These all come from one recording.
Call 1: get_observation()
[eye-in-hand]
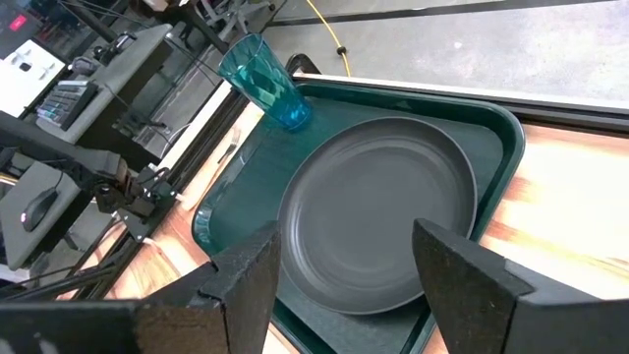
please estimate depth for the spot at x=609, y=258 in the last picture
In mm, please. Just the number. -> 264
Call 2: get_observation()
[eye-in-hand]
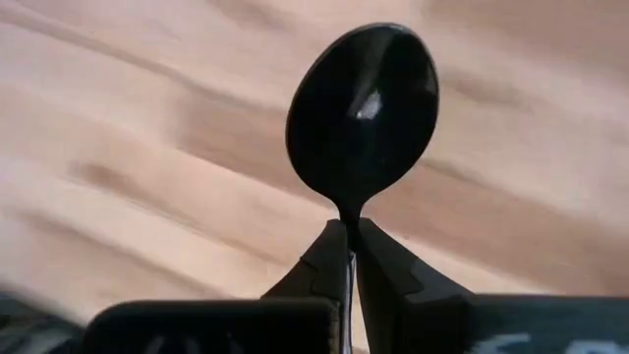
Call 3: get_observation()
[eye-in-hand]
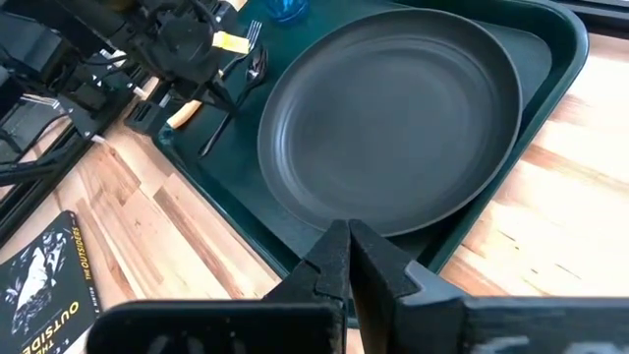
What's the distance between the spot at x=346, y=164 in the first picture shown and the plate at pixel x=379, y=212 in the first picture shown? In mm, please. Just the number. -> 95
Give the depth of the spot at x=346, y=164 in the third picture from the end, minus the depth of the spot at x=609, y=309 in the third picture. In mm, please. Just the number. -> 423
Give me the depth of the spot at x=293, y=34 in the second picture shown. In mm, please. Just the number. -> 142
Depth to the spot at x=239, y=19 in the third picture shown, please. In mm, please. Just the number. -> 521
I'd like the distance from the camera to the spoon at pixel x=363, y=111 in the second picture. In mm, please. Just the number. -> 95
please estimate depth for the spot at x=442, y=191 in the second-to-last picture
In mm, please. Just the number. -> 152
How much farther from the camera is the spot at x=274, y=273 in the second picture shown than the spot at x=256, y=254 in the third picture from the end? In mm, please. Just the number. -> 119
